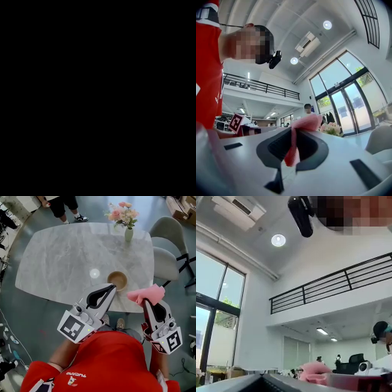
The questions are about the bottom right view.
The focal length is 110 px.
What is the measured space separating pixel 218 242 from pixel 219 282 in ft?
4.694

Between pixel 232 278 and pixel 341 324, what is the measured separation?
186.65 inches

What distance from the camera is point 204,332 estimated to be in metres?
2.296

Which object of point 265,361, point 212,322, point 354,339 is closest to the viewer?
point 212,322

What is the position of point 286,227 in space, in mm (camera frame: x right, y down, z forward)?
(-181, -2636, 4383)

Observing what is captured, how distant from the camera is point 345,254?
12.744 ft

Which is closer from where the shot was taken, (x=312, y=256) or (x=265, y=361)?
(x=265, y=361)

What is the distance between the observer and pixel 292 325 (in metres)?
4.787

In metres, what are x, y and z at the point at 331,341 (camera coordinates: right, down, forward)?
(2.348, 2.685, 6.369)

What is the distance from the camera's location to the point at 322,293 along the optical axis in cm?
370.1

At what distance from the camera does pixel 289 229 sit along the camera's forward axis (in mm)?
4472

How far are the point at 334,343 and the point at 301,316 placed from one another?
13.164 feet

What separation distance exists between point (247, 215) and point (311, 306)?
3307 millimetres

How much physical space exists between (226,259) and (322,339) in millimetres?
6475

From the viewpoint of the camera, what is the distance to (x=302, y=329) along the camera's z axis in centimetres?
530.4

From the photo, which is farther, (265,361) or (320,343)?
(320,343)

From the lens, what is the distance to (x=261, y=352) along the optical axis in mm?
3425

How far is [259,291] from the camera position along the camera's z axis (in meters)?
4.374

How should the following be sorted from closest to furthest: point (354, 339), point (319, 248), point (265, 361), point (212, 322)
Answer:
1. point (212, 322)
2. point (265, 361)
3. point (319, 248)
4. point (354, 339)

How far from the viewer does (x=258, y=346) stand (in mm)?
3414

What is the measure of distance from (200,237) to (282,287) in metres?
3.587

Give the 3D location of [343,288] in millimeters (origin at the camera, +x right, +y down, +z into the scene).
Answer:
(1483, -206, 3454)

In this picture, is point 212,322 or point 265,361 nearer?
point 212,322
